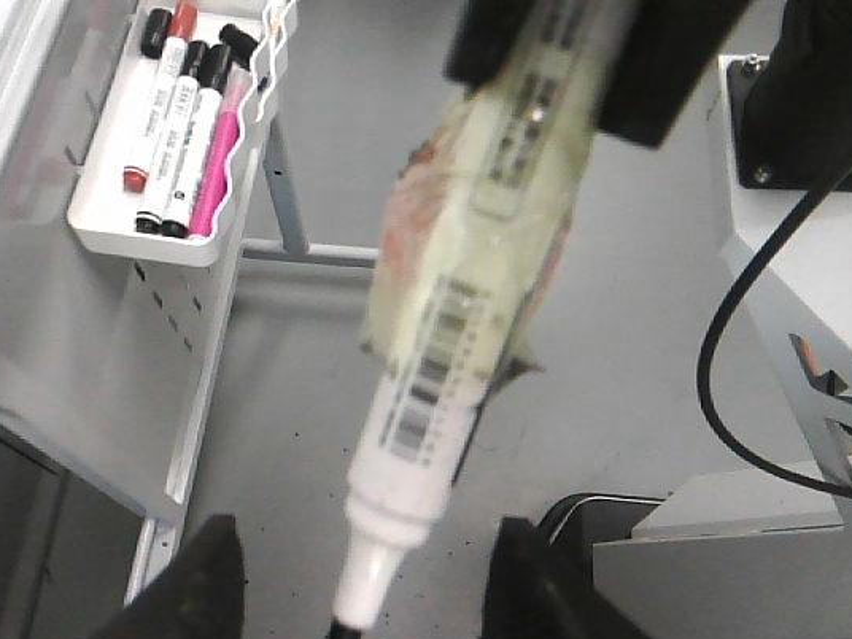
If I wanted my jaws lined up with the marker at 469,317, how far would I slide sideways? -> It's 1.3 cm to the right.
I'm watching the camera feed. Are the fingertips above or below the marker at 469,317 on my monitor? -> In the picture, the fingertips are below the marker at 469,317.
